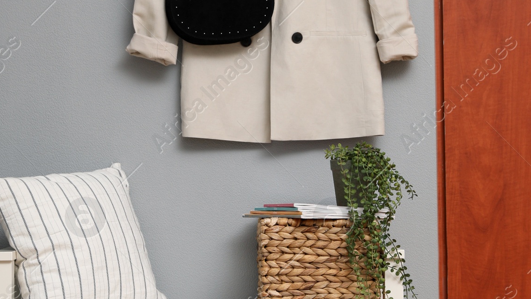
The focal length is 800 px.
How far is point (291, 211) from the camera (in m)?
1.799
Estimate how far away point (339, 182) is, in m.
1.871
